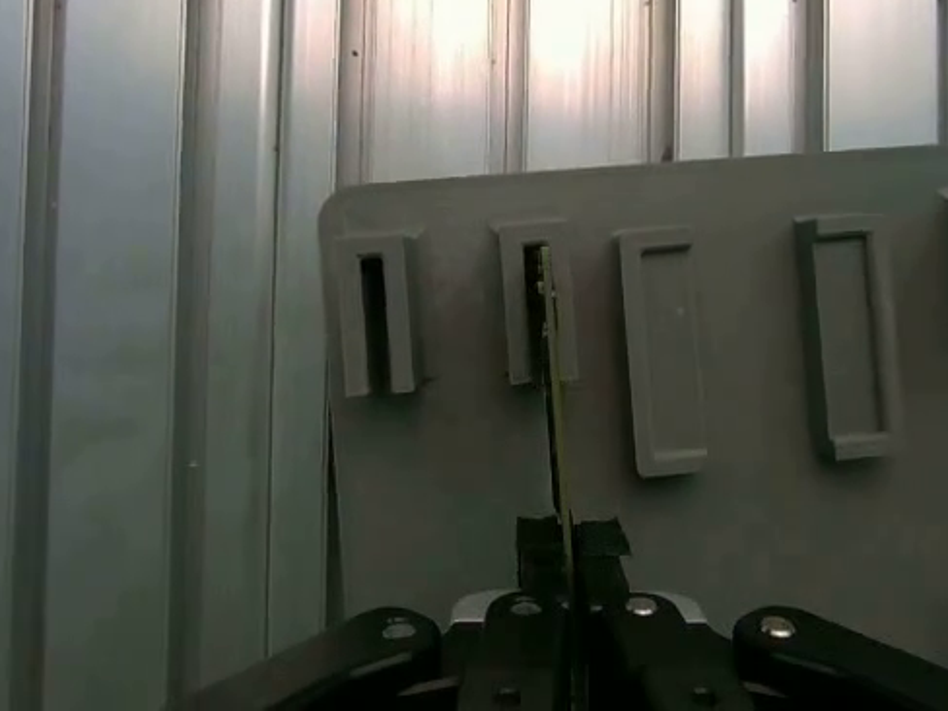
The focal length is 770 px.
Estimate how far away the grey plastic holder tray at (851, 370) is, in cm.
19.3
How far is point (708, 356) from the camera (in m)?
0.191
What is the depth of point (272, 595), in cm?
19.5
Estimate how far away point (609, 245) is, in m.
0.191
